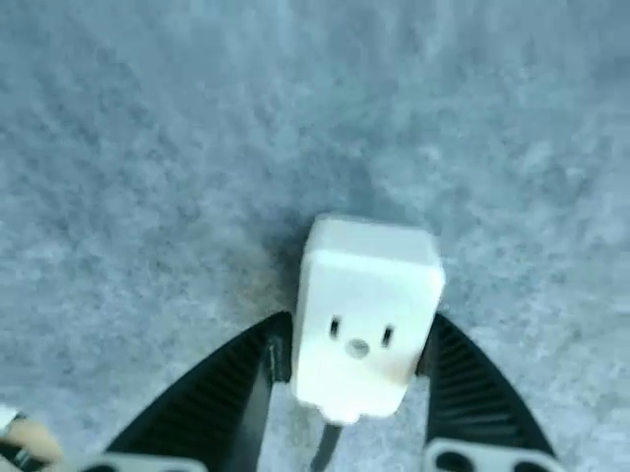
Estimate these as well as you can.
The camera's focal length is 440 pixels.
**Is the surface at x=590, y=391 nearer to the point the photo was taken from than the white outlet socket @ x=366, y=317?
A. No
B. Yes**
A.

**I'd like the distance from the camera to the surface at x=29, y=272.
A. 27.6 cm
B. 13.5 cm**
B.

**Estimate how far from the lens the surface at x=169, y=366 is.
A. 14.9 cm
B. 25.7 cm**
A.

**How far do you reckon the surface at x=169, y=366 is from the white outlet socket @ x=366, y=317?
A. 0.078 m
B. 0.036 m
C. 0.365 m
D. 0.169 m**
A.

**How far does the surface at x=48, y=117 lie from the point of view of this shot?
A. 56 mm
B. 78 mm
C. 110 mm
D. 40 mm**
C.

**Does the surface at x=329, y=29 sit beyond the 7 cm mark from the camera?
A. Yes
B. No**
A.

